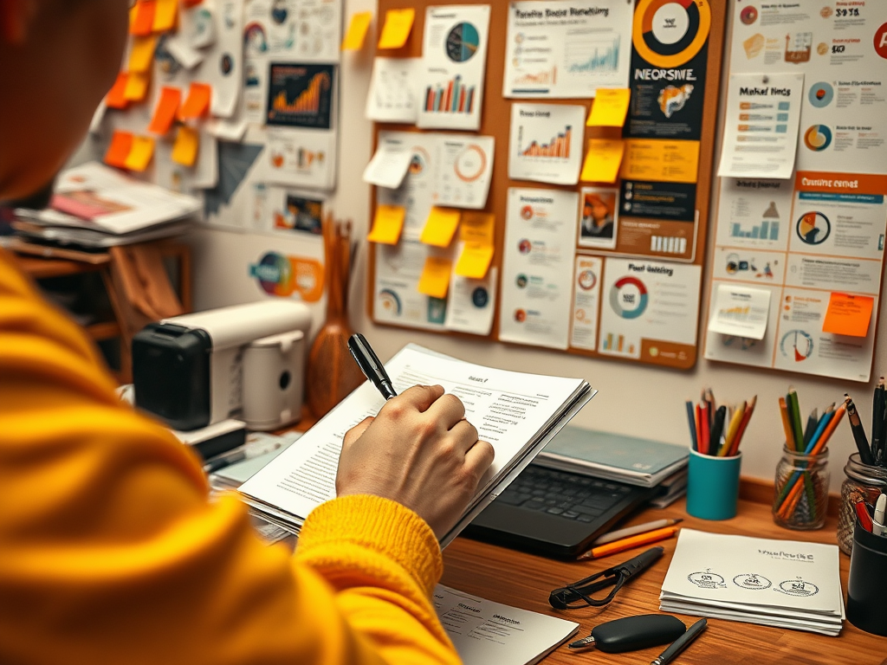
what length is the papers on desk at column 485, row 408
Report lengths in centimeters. 31.3cm
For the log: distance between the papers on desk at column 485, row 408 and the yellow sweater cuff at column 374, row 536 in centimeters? 27.9cm
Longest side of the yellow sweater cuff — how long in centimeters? 9.4cm
